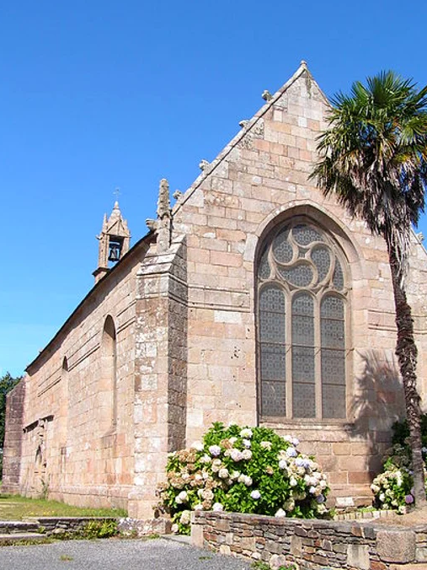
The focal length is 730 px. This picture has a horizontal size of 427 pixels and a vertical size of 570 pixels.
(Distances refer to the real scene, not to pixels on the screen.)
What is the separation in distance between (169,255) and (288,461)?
15.2 feet

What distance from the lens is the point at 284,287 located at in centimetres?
1646

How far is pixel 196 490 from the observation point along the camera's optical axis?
12.6 metres

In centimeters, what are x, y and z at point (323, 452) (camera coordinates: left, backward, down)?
(-233, -1547, 353)

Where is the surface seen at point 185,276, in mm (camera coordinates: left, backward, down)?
(567, -14897, -181)

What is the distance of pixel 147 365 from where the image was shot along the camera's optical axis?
45.2ft

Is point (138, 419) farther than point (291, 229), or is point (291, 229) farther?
point (291, 229)

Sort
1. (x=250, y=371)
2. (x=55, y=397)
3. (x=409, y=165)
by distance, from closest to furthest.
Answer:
1. (x=409, y=165)
2. (x=250, y=371)
3. (x=55, y=397)

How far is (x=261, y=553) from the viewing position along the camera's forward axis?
9428mm

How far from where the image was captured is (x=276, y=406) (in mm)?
15727

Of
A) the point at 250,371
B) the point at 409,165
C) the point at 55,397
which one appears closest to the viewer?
the point at 409,165

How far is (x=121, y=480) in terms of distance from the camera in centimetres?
1558

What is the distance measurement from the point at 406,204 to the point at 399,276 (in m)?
1.31

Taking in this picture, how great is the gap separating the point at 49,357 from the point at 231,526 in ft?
65.9

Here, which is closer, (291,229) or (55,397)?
(291,229)

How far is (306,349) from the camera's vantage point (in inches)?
645

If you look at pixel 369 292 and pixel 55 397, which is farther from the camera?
pixel 55 397

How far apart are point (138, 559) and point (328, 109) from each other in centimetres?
1185

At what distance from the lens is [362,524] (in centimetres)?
789

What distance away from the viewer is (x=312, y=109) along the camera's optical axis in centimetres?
1749

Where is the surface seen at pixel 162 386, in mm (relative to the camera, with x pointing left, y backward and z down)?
(940, -13592, 1887)

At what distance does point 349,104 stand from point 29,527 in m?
9.15

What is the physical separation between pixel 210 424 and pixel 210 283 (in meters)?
2.88
